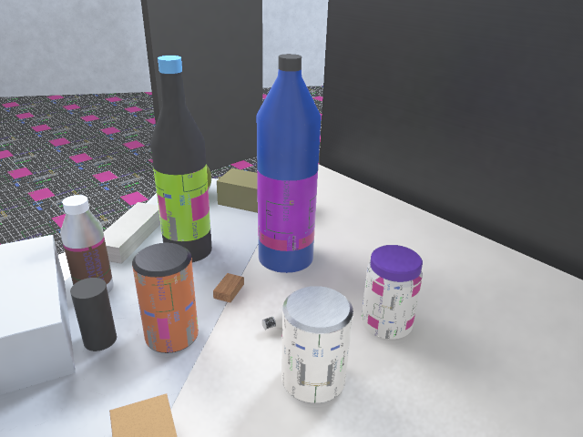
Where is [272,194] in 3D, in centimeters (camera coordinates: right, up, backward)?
(-2.6, 3.4, -68.1)

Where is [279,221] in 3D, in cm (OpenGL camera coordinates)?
(-1.8, -0.5, -69.9)

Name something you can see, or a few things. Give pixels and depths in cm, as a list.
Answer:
- can (166, 297): 54.5 cm
- block (229, 288): 67.8 cm
- bottle (85, 242): 63.2 cm
- cylinder (94, 313): 56.4 cm

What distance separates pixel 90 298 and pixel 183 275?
11.0 centimetres

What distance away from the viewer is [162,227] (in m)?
0.740

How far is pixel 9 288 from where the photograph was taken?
570 mm

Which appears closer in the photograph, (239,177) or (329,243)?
(329,243)

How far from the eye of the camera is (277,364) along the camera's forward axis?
0.582 metres

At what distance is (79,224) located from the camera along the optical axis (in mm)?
625

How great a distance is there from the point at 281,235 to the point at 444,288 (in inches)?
9.97

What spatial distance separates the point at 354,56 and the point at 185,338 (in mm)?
647

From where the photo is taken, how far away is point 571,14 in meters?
0.663

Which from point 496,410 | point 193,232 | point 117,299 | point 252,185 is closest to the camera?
point 496,410

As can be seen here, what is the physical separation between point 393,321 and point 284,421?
7.17 inches

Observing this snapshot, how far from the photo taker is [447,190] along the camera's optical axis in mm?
901

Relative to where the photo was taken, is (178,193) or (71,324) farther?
(178,193)

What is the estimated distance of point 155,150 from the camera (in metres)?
0.673

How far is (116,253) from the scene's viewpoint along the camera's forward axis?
0.742m
